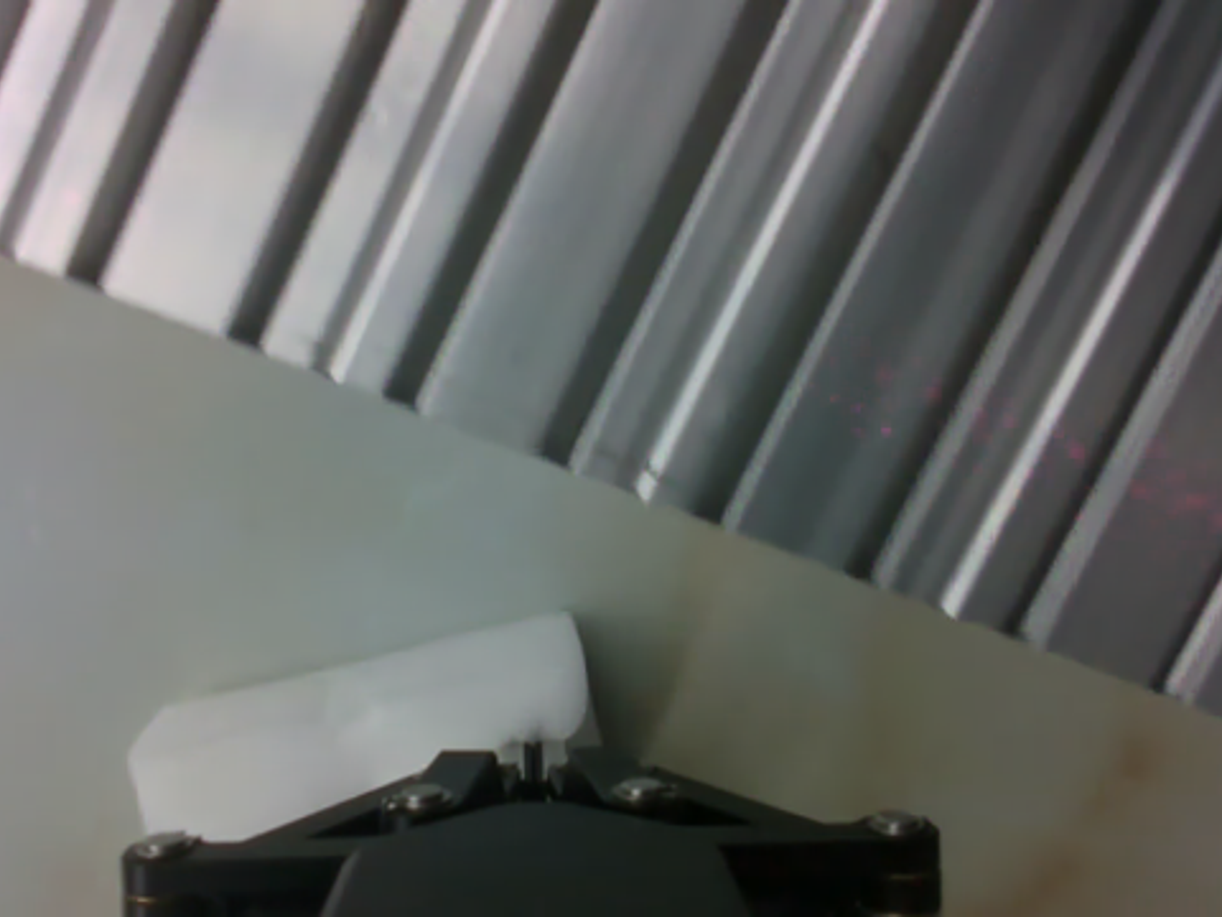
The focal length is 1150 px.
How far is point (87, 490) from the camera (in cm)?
27.8
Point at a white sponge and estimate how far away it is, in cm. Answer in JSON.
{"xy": [253, 755], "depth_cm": 23.7}
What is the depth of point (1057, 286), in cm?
27.2
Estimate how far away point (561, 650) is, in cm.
24.7
